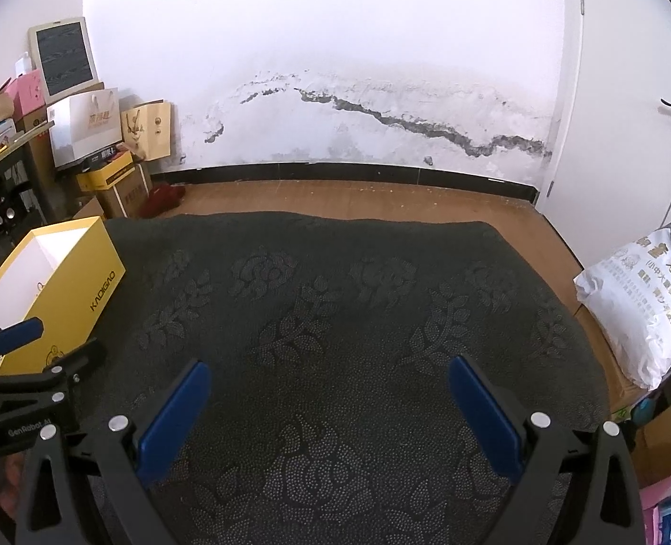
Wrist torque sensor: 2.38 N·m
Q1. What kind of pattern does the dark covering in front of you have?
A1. It has a dotted pattern of flowers and leafy stems.

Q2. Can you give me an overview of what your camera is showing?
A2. I can see a dark surface covered with a floral design, with blue-padded gripper fingers reaching in from the bottom of the view. Boxes and bags are piled up on the left, and a stuffed white bag sits on the right near a door. Behind it all is a white wall with damaged plaster above a brown floor.

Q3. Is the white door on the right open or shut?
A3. The white door looks shut.

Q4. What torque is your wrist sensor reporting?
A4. 2.38 N·m

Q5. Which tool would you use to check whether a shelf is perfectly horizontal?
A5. A spirit level

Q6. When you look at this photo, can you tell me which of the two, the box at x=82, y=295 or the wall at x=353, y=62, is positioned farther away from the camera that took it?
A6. The wall, I'd say.

